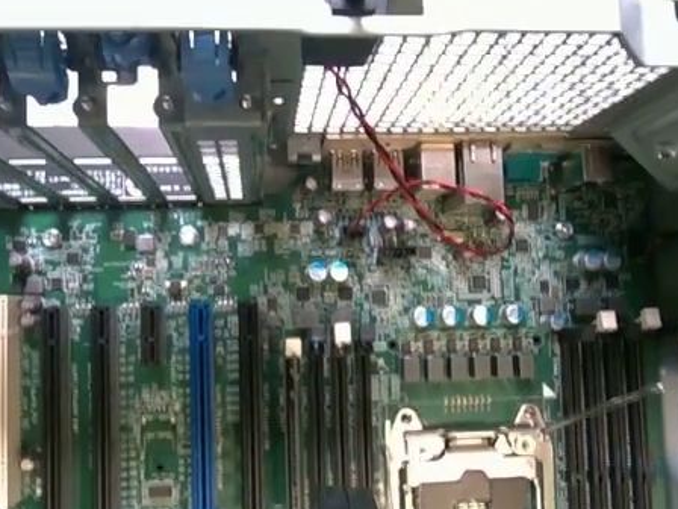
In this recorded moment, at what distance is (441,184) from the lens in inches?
9.69

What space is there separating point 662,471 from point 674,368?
1.87 inches

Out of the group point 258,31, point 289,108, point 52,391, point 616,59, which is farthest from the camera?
point 52,391

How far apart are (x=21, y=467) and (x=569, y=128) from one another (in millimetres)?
257

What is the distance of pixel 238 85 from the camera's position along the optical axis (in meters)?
0.15

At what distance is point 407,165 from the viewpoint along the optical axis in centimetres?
26.7

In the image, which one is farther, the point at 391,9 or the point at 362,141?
the point at 362,141

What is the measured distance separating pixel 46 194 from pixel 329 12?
0.532 ft

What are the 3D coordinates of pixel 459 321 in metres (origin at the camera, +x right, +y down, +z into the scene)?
(0.053, 0.030, 0.269)

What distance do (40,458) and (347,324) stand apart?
0.458 ft

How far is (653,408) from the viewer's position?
0.910 ft

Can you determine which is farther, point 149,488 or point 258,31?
point 149,488

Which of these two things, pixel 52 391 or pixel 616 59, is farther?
pixel 52 391

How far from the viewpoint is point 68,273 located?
0.816 ft

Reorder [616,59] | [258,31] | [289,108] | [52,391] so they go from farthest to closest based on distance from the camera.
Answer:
[52,391]
[289,108]
[616,59]
[258,31]

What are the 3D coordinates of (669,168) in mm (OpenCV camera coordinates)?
(119, -31, 224)

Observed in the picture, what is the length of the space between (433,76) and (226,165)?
0.07 m

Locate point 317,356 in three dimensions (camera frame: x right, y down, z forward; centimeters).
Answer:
(-1.0, 4.4, 25.4)

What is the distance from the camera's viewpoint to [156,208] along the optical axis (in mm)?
257

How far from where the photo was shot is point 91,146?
0.561 ft

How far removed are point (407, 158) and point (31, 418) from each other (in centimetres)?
19.5

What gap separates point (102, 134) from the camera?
6.27 inches

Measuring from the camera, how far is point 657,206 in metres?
0.28
